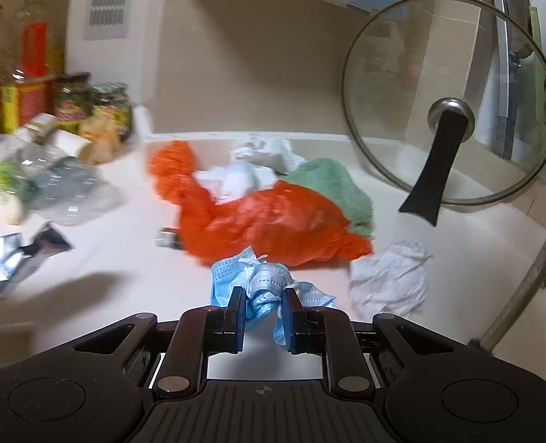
Query: the depth at point x=110, y=103? [centimetres] Roughly is fine. Digits only.
Result: 42
Query: farther from camera: point x=170, y=162 or point x=400, y=217?
Result: point x=400, y=217
Query: How far away from the viewer does point x=481, y=87 sit? [centimetres] Roughly is fine. Digits only.
Result: 42
Query: Could you check if point x=263, y=121 is closer to the camera than 70 centimeters? Answer yes or no.
Result: yes
Query: What distance is point x=444, y=44 from the camera at? [centimetres] Roughly is fine. Digits only.
Result: 43
